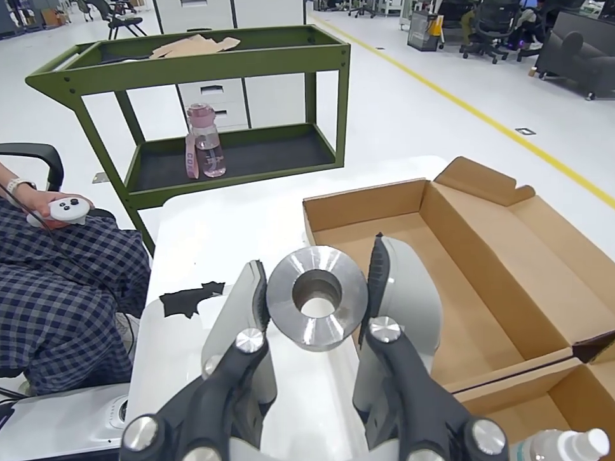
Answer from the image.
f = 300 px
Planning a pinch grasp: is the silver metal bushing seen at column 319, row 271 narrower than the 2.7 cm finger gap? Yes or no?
no
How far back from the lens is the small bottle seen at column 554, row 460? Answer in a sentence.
The depth of the small bottle seen at column 554, row 460 is 19.0 cm.
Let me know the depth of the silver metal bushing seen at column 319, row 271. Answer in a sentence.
The distance between the camera and the silver metal bushing seen at column 319, row 271 comes out to 11.6 cm.
